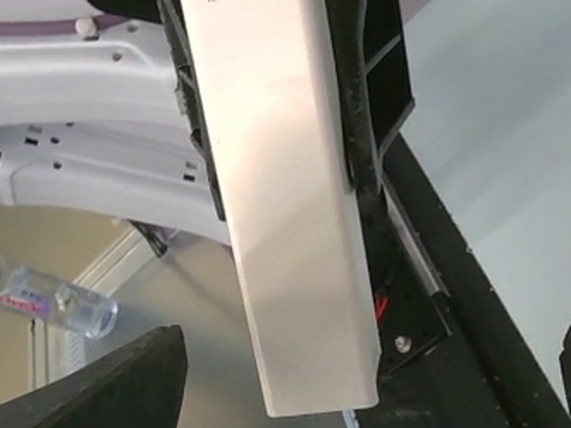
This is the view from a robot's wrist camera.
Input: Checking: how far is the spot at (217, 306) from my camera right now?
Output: Approximately 29.9 inches.
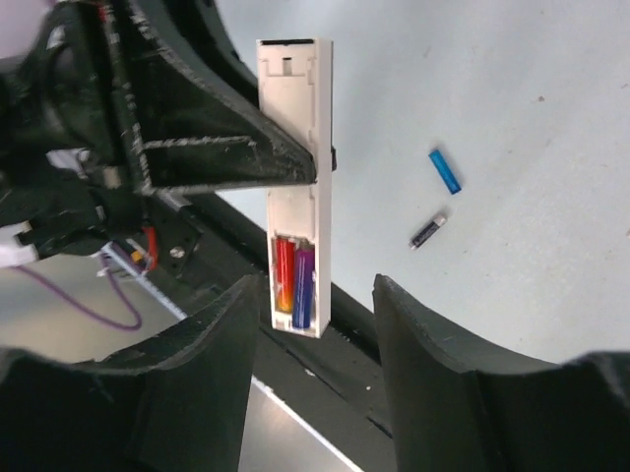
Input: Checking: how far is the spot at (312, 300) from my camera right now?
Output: Approximately 8.2 inches.
